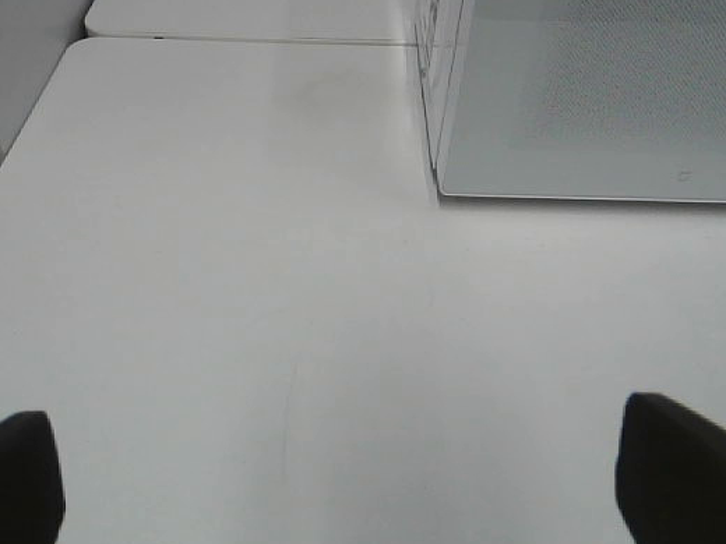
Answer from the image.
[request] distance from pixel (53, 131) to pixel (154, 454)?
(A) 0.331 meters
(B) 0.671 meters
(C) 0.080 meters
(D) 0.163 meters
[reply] (A)
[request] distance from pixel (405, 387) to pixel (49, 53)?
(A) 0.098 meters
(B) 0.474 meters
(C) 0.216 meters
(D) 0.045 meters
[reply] (B)
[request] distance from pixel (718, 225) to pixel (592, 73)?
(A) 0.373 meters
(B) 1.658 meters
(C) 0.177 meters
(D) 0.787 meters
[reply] (C)
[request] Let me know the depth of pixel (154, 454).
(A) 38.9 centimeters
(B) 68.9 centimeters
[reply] (A)
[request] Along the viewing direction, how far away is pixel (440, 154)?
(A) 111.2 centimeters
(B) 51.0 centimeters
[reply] (B)
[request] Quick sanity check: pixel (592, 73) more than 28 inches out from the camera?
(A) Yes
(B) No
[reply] (B)
